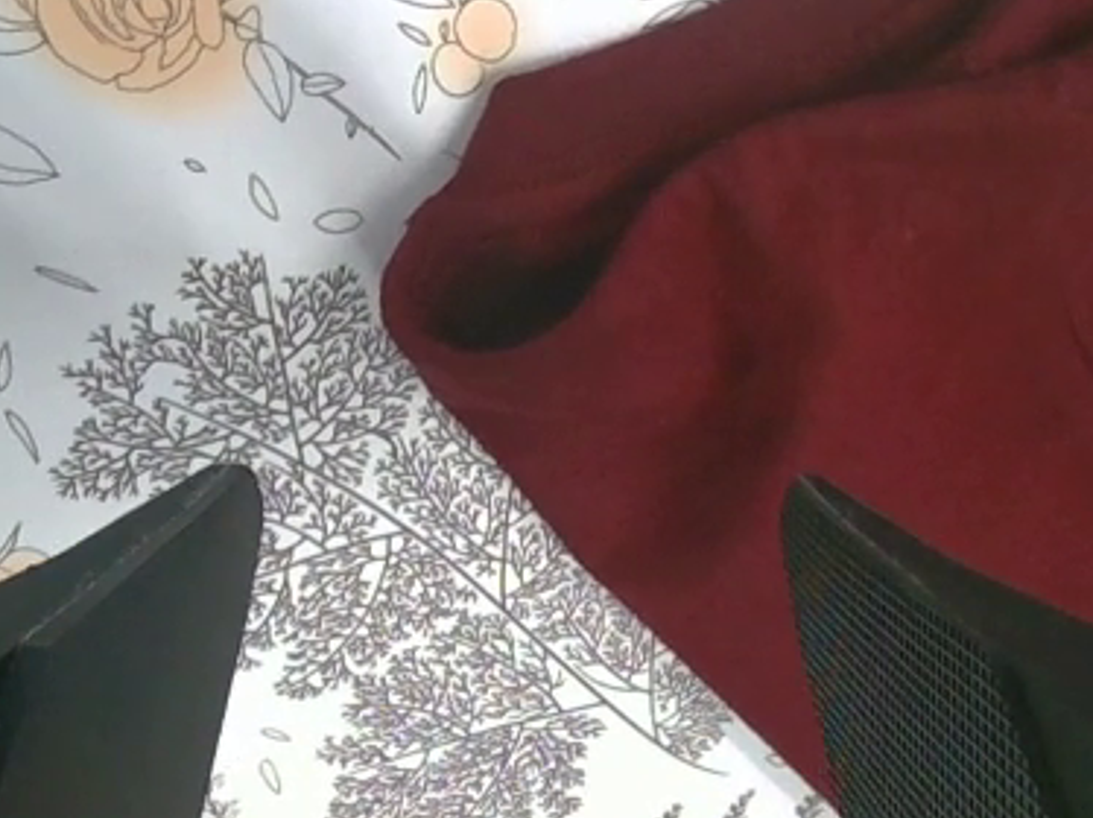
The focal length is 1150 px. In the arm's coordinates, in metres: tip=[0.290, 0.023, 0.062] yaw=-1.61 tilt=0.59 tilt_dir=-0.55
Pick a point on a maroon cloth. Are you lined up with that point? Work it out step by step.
Maroon cloth: pixel (1047, 223)
Spot straight below the gripper: (439, 391)
Error right in the picture: about 0.111 m
Error up in the picture: about 0.019 m
Picture right, in the arm's axes = (cos(yaw), sin(yaw)) = (cos(-1.61), sin(-1.61)) = (-0.039, -0.999)
Picture up, in the arm's axes = (-sin(yaw), cos(yaw)) = (0.999, -0.039)
Move = error right * picture right + error up * picture up = 0.111 * (-0.039, -0.999) + 0.019 * (0.999, -0.039) = (0.015, -0.112) m
Target = tip + move = (0.290, 0.023) + (0.015, -0.112) = (0.305, -0.089) m
Length of the move = sqrt(0.015^2 + (-0.112)^2) = 0.113 m
Lined up (within 0.02 m)? 0.113 >= 0.02, so no
